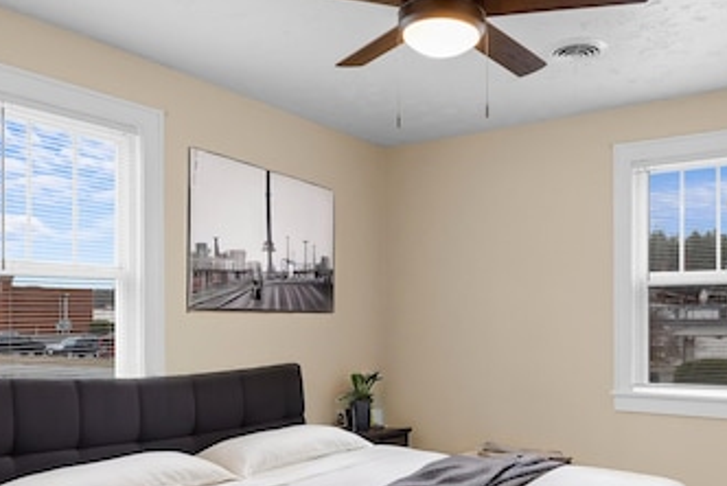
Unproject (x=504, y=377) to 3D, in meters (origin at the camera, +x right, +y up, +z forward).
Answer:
(1.04, -0.99, 4.89)

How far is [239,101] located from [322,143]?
0.79m

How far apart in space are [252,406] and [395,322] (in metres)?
1.69

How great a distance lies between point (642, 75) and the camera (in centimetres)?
394

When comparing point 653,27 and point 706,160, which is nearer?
point 653,27

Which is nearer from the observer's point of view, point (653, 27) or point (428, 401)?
point (653, 27)

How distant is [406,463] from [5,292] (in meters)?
2.06

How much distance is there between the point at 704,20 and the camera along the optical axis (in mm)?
3218

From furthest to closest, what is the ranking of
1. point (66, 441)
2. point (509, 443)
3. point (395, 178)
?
point (395, 178), point (509, 443), point (66, 441)

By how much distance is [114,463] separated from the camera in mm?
3078

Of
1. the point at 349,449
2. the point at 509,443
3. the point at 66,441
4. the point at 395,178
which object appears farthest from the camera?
the point at 395,178

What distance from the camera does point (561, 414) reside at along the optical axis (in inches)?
181

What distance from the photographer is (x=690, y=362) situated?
4233mm

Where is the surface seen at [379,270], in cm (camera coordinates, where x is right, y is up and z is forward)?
(15, -24, 560)

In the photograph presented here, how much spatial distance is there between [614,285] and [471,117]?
4.96 feet

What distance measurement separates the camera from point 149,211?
12.9 ft

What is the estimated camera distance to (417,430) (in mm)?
5313

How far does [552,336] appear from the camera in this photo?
4.69 m

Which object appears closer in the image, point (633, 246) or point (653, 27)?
point (653, 27)

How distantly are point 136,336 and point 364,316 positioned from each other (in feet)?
6.47

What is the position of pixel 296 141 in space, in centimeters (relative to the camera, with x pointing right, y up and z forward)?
(-43, 67, 490)

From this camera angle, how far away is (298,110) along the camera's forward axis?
4.79 m

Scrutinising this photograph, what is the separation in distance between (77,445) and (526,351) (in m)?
2.92
